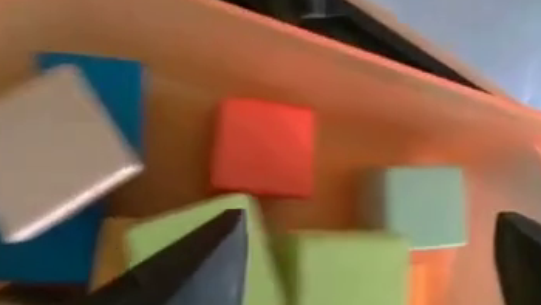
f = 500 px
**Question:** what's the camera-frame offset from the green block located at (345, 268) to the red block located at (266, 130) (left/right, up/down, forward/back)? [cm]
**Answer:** 2.4 centimetres to the left / 4.0 centimetres up / 1.7 centimetres forward

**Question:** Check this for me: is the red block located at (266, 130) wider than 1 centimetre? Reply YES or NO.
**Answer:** YES

